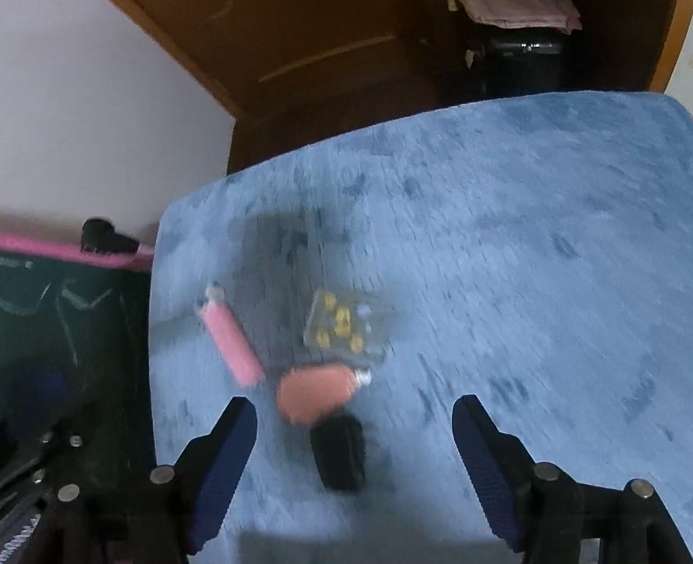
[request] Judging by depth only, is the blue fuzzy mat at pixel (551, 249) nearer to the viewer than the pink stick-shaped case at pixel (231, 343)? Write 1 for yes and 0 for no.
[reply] 1
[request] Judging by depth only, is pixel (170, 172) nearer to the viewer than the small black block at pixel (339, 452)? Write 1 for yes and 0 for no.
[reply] 0
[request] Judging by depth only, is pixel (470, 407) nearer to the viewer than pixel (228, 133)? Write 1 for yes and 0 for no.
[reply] 1
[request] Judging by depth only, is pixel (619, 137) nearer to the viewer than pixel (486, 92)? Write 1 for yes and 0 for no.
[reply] 1
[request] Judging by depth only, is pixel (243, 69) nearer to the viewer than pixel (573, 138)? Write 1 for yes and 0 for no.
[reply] 0
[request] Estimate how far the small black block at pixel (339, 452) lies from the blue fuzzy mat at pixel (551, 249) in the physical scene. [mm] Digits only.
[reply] 220
